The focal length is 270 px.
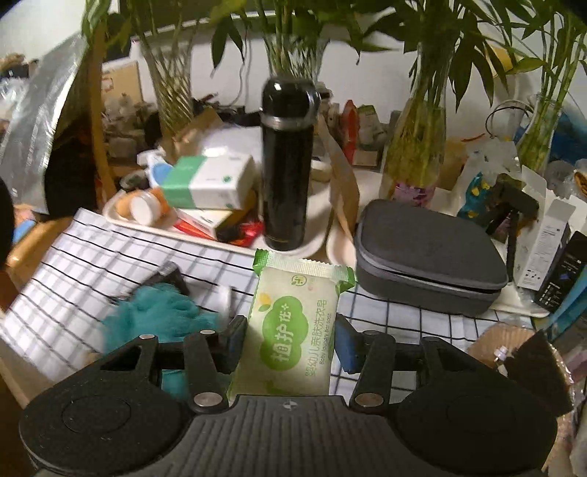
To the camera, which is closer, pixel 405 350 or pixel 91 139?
pixel 405 350

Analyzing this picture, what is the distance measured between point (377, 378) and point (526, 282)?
1.442 ft

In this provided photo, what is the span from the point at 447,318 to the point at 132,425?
1.232 ft

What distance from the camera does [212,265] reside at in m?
0.386

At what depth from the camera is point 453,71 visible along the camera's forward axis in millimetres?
356

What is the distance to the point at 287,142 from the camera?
29.0 centimetres

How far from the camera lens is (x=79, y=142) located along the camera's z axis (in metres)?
0.558

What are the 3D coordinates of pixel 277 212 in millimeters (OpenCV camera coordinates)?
(-19, -57, 367)

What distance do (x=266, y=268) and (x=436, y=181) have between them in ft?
1.353

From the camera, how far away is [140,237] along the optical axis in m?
0.420

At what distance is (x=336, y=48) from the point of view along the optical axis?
70.9 cm

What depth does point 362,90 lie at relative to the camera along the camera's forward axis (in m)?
0.781

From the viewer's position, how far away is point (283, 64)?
33.7 cm

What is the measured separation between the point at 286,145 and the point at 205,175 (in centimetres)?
15.9

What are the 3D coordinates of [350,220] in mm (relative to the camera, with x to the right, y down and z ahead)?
(82, -48, 378)

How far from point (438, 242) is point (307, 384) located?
0.927 feet

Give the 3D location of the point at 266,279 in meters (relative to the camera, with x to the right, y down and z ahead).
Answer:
(-0.013, 0.013, 0.143)

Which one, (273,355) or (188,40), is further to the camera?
(188,40)

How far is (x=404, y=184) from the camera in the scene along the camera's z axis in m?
0.429

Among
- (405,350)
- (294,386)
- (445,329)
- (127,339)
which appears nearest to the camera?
(405,350)

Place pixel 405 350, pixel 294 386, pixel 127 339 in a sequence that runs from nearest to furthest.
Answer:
pixel 405 350 → pixel 294 386 → pixel 127 339

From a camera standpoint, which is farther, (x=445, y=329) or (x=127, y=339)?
(x=445, y=329)

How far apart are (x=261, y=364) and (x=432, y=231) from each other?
1.009 feet
